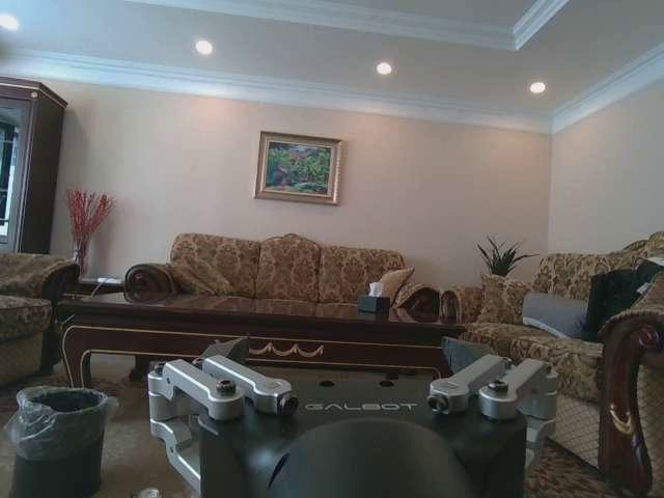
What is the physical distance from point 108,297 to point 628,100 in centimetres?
408.3

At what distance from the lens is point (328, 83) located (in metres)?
3.982

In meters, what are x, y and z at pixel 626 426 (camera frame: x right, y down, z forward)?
(1.027, 0.605, 1.380)

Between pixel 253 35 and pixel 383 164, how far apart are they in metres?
1.653

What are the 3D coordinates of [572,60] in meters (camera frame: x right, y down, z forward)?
(1.996, -1.543, 3.278)

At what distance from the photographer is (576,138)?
394.0cm

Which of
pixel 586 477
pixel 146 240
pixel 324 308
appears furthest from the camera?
pixel 146 240

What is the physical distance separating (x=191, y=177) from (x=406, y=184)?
209.0 cm

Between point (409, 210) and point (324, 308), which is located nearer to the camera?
point (324, 308)

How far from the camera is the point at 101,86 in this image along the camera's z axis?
3.834 metres

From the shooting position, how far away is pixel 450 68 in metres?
3.550

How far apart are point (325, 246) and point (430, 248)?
42.96 inches

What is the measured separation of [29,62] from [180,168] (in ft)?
5.533

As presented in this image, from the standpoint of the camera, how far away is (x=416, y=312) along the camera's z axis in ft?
7.966

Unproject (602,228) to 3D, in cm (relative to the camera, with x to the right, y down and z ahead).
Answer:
(237.7, -18.8, 347.8)

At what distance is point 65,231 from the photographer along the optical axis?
3723mm

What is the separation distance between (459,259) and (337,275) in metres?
1.325

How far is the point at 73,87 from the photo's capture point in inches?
149.79

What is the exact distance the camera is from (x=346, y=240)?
13.060 feet

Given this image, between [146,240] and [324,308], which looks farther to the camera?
[146,240]

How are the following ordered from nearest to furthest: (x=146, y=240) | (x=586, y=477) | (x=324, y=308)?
1. (x=586, y=477)
2. (x=324, y=308)
3. (x=146, y=240)

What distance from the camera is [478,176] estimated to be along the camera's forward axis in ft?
13.658

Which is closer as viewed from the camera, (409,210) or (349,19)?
(349,19)
